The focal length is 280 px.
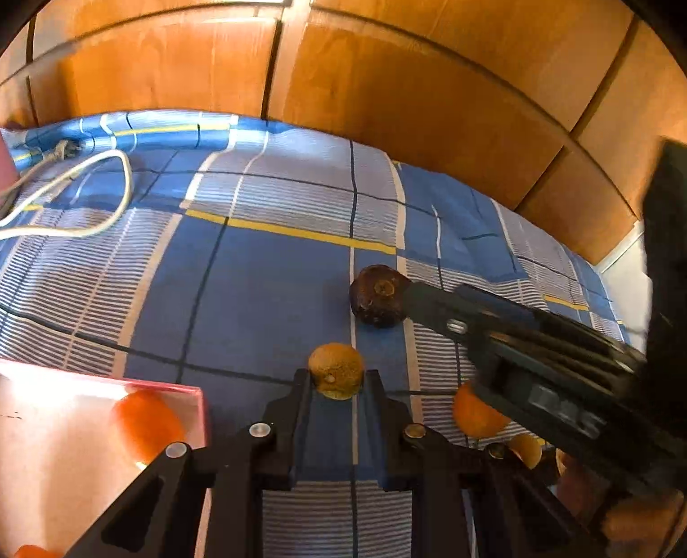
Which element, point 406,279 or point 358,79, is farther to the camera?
point 358,79

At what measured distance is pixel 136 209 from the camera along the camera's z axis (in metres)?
0.166

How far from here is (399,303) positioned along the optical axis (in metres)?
0.168

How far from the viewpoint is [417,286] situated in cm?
13.0

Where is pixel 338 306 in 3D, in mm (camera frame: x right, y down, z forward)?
(-3, 17, 176)

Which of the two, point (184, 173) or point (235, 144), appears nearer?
point (184, 173)

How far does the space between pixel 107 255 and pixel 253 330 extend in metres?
0.123

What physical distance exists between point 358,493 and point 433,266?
7.01 inches

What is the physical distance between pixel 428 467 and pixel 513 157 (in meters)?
0.395

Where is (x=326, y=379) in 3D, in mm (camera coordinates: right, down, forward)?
(-7, 44, 116)

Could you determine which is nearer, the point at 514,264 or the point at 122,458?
the point at 122,458

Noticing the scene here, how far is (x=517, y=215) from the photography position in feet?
1.085

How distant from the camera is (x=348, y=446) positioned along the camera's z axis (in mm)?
126

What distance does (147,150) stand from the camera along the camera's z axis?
0.216 metres

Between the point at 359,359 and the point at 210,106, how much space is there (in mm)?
305

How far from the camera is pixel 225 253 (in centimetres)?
17.2

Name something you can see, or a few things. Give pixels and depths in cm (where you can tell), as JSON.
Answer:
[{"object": "dark brown fruit", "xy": [379, 297], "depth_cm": 16.5}, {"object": "small yellow-brown fruit", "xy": [335, 370], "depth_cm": 11.7}, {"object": "pink tray", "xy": [45, 464]}]

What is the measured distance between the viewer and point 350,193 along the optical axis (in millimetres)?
227
